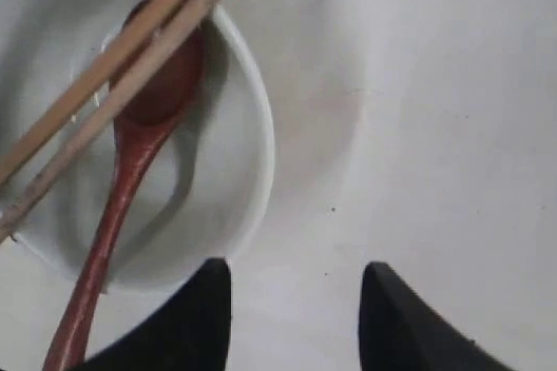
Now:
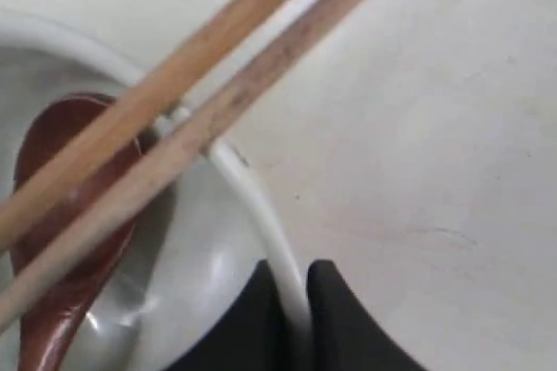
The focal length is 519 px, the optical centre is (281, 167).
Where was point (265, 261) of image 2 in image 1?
on the gripper
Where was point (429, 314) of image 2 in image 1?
[366, 154]
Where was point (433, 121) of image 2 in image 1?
[340, 10]
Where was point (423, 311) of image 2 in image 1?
[361, 152]
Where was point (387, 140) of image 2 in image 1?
[313, 31]
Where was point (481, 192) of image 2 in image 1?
[382, 55]
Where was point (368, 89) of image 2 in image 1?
out of view
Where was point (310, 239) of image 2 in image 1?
[276, 114]
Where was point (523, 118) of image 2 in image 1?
out of view
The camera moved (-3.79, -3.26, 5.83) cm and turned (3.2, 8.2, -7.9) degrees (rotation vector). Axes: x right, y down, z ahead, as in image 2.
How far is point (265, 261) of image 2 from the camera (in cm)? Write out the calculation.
Match in image 1: it moves with the camera, so can't triangulate
Estimated depth ≈ 11.5 cm
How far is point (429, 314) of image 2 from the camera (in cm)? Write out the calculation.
Match in image 1: (366, 154)
Lens distortion: small
Corrected for the turn = (366, 154) rotated by (-3.2, -8.2, 7.9) degrees = (290, 190)
Disparity in x = 290 − 429 = -139 px
Pixels from centre = 290 − 281 = 9 px
Depth = (focal length × move right − pixels from centre × move ahead) ÷ disparity = (519 × (-3.79) − 9 × 5.83) ÷ (-139) = (-1967.01 − 52.47) ÷ (-139) = -2019.48 ÷ (-139) = 14.5 cm
